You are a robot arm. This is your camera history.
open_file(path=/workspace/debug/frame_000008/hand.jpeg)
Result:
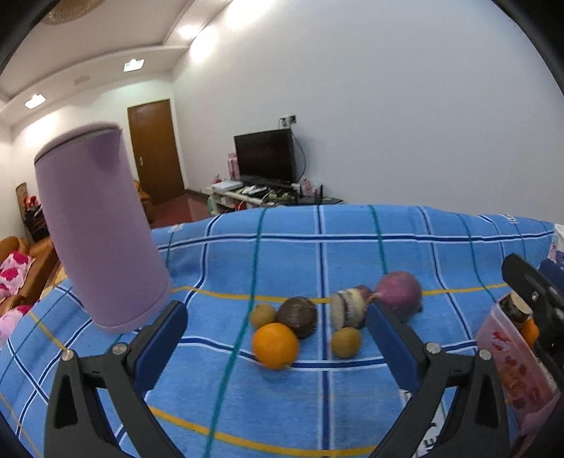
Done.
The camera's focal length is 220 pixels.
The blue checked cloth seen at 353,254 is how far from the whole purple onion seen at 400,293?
0.090 m
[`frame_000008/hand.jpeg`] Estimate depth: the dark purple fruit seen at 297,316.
0.185 m
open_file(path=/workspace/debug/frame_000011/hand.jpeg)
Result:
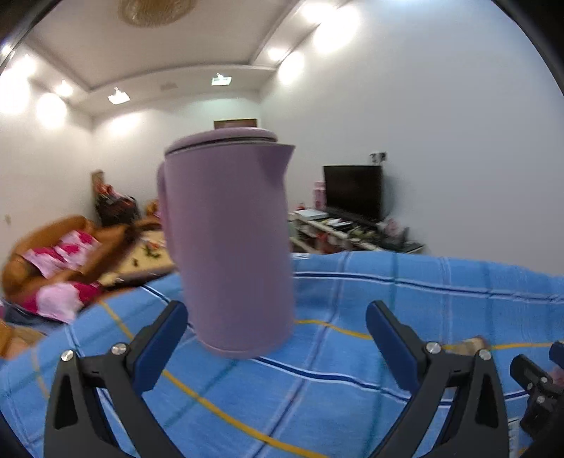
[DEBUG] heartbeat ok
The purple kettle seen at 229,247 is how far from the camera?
0.180 m
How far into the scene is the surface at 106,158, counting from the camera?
2.997 m
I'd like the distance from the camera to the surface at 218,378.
0.180 m
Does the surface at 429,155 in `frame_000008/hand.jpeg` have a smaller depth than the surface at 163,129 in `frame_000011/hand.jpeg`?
Yes
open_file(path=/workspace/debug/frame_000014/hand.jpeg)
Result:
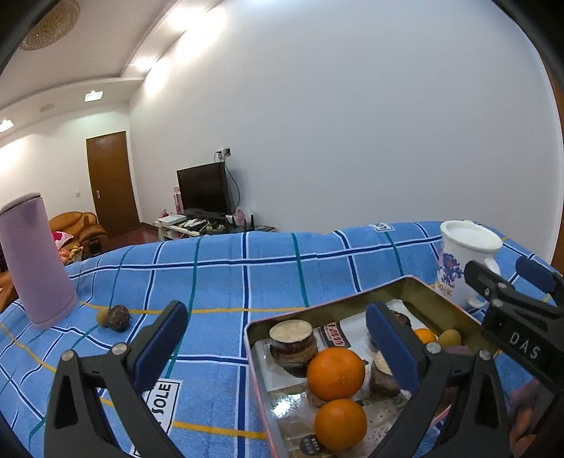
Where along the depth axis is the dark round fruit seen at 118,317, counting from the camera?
0.222 m
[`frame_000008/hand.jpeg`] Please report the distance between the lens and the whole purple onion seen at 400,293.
0.167 m
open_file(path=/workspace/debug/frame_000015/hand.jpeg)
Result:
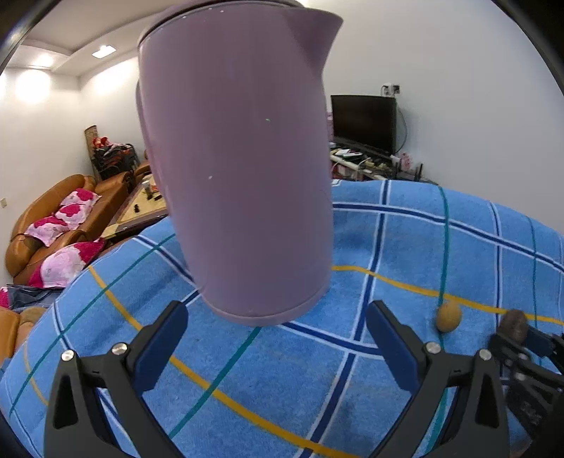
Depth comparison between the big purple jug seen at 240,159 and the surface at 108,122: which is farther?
The surface at 108,122
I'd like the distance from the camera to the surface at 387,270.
0.192 m
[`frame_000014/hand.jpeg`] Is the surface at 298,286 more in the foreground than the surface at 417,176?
Yes
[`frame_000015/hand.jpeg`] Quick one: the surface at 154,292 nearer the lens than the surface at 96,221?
Yes
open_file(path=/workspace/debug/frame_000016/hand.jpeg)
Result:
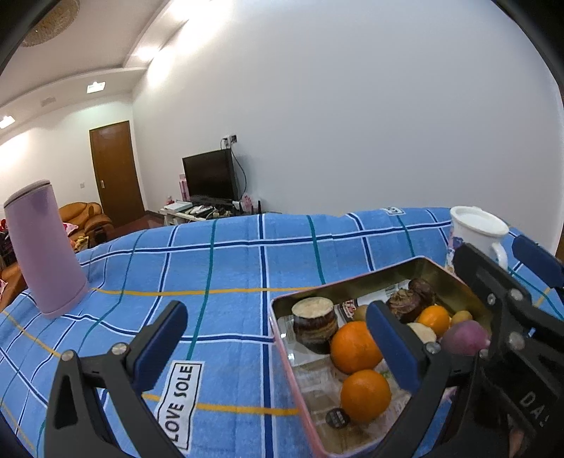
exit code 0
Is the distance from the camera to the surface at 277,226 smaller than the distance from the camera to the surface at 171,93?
Yes
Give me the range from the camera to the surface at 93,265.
0.333 m
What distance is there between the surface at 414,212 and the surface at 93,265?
0.638 m
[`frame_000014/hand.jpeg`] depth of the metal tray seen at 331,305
0.202 m
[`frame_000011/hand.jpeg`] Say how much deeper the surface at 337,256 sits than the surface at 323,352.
0.115 m
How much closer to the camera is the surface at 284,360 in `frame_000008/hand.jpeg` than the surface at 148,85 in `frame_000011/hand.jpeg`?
2.376 m
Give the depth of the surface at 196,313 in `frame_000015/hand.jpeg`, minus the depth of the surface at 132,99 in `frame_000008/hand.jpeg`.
-2.524 m
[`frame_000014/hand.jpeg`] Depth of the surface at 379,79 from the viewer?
0.824 m
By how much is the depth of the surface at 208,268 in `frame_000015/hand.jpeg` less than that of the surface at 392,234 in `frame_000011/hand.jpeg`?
1.226 m
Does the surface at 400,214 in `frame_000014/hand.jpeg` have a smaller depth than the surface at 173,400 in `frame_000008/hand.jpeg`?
No
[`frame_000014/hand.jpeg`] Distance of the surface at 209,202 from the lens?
1.851 m
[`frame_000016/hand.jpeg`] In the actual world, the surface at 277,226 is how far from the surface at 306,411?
0.269 m
